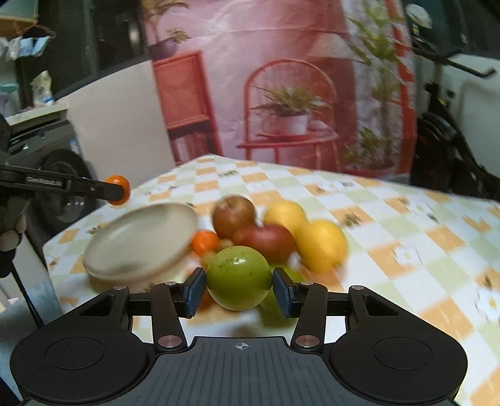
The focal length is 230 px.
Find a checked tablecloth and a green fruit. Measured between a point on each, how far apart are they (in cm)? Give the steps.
Checked tablecloth: at (406, 237), depth ~ 26.2 cm
Green fruit: at (238, 276), depth ~ 13.5 cm
Gap in the image plane ~ 23.1 cm
Depth gap = 26.2 - 13.5 = 12.7 cm
Straight-line distance = sqrt(gap in the image plane**2 + depth gap**2) = sqrt(23.1**2 + 12.7**2) = 26.4 cm
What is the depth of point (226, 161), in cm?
66.6
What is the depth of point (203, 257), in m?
0.27
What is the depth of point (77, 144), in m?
1.10
